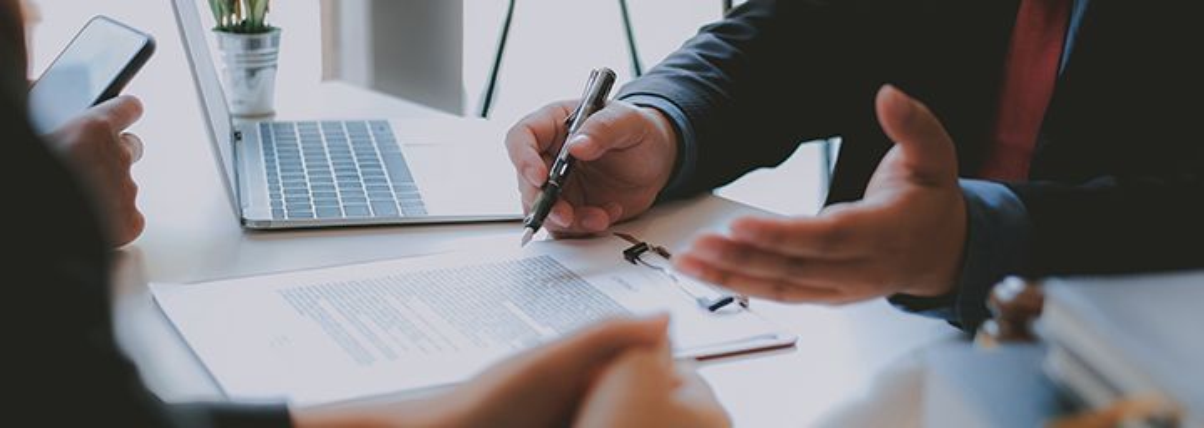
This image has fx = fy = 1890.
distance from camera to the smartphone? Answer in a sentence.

The z-distance from the camera to the smartphone is 1.35 m.

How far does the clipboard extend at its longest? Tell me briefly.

End to end, the clipboard spans about 0.37 m.

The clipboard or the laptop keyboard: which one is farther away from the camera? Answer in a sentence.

In this photo, of the clipboard and the laptop keyboard, the more distant one is the laptop keyboard.

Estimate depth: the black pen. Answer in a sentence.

The black pen appears at a camera distance of 1.31 m.

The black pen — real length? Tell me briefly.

The length of the black pen is about 0.14 m.

